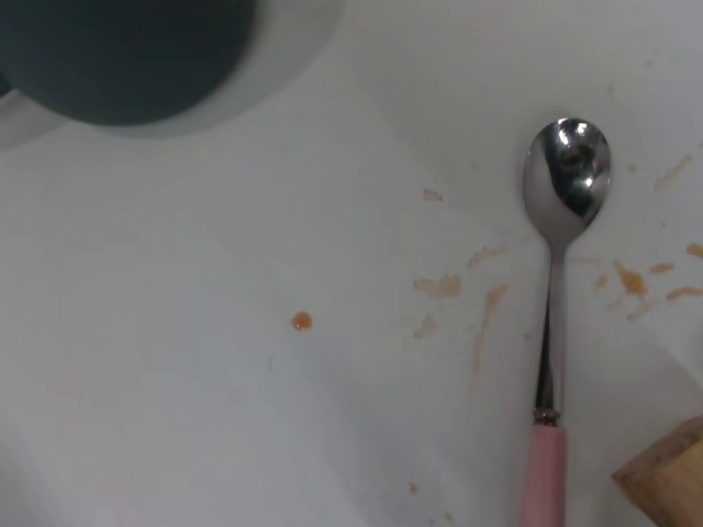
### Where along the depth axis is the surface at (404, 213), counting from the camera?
around 21.7 centimetres

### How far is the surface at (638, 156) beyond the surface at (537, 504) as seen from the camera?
around 2.9 centimetres

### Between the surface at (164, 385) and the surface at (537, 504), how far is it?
around 11.8 centimetres

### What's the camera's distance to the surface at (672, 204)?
around 20.8 centimetres

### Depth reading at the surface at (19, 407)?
around 21.6 centimetres

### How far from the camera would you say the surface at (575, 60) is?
around 22.3 centimetres

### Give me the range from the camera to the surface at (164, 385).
around 21.2 centimetres

